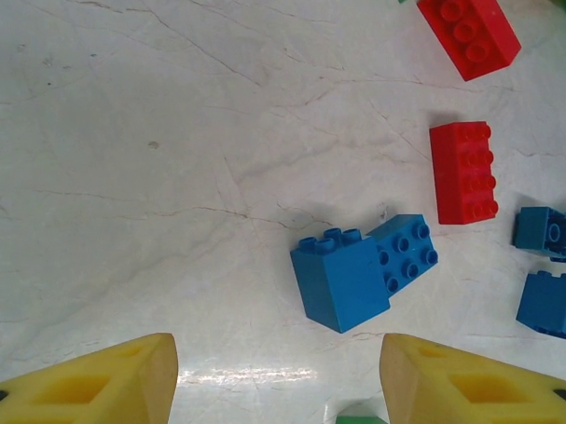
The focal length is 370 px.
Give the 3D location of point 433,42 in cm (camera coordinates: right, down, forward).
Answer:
(10.0, -11.3, 24.4)

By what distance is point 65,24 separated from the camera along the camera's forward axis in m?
0.148

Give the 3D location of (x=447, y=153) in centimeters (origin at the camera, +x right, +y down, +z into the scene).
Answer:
(10.3, -3.7, 23.1)

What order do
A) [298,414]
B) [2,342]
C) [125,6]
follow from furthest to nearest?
[298,414] → [125,6] → [2,342]

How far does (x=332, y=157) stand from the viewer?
0.207 metres

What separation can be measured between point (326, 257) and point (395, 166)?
0.093 metres

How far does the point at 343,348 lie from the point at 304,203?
0.281ft

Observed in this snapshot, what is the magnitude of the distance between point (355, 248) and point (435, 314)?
107mm

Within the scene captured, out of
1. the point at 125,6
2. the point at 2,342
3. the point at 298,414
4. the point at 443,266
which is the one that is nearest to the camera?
the point at 2,342

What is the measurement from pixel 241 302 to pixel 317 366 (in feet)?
0.194

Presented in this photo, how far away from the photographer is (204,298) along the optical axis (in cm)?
17.2

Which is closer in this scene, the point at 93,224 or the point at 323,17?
the point at 93,224

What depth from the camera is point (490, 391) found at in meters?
0.070

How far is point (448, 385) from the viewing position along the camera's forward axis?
0.065 m

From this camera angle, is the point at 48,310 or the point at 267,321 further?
the point at 267,321

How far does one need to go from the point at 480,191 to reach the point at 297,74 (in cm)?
13.7

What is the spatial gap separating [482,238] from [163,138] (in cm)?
22.7

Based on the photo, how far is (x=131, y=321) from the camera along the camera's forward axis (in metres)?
0.157

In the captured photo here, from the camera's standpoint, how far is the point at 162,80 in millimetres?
166

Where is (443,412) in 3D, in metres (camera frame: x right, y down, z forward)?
(0.027, 0.033, 0.061)

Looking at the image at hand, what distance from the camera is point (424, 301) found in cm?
23.7

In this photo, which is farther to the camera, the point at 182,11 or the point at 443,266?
the point at 443,266

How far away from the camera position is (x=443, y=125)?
9.11 inches
